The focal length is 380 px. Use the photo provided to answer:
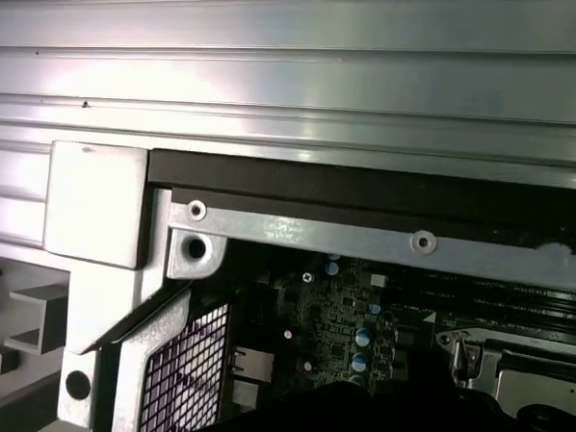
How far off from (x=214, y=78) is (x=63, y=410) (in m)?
0.22

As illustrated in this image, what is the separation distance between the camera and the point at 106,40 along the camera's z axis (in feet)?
0.96

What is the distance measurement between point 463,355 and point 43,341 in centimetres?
26.8

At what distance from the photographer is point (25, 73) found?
1.032 feet

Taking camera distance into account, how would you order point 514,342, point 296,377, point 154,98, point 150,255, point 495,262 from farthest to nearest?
point 154,98 → point 296,377 → point 514,342 → point 150,255 → point 495,262

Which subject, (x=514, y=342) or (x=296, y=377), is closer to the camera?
(x=514, y=342)

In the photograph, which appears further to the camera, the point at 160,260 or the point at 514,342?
the point at 514,342

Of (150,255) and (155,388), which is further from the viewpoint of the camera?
(155,388)

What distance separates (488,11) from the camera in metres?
0.23

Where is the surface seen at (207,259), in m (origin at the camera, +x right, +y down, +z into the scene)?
(-0.019, 0.010, 0.090)

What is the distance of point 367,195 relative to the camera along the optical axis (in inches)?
3.05

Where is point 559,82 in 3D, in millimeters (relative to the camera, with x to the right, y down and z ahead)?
(155, -76, 217)

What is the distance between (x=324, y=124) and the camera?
0.826 feet

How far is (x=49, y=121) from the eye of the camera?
0.31 m

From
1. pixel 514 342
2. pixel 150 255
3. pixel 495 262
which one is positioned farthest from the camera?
pixel 514 342

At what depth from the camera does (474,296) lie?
208 mm

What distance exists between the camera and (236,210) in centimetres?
8.6

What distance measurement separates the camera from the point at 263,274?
21.2 cm

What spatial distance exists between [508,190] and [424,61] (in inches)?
7.57

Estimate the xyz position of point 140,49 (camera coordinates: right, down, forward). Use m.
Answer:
(-0.112, -0.126, 0.286)

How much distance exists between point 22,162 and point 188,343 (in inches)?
9.98

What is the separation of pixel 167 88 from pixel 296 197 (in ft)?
0.77

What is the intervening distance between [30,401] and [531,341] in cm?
29.2
